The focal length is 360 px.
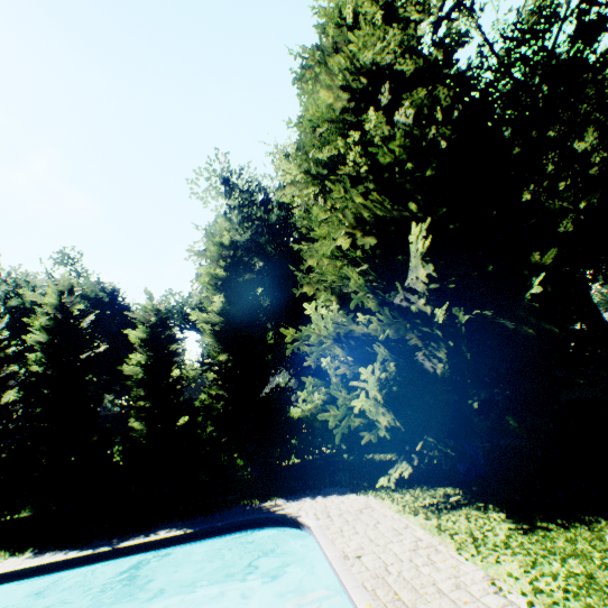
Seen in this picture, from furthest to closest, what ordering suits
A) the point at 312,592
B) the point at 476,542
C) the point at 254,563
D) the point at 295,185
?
the point at 295,185
the point at 254,563
the point at 312,592
the point at 476,542

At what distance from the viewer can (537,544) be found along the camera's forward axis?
7.62 metres

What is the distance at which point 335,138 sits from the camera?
17.0m

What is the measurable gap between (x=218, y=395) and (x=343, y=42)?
18.8m

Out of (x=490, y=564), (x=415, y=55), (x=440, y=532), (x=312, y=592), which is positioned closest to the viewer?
(x=490, y=564)

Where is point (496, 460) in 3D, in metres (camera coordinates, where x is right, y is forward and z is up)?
(8.26, 15.44, -6.78)

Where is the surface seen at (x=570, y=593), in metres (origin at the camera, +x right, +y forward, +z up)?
(4.45, 5.93, -4.86)

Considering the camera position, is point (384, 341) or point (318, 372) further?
point (318, 372)

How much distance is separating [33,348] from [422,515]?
37338 mm

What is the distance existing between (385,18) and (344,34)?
87.9 inches

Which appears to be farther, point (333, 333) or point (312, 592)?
point (333, 333)

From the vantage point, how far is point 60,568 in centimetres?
1141

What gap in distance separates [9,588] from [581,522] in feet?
55.7

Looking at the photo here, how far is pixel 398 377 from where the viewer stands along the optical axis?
13.0 metres

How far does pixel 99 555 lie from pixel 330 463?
1239 cm

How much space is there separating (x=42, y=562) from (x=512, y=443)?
2093 centimetres

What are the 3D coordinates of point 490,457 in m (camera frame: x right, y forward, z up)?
(8.30, 15.99, -6.87)

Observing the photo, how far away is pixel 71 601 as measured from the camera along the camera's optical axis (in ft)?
36.7

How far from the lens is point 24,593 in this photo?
1104 cm

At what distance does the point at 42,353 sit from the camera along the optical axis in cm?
2026

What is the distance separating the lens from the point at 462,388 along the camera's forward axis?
13133mm

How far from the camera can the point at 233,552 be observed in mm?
12399

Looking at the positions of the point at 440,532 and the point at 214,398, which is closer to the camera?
the point at 440,532
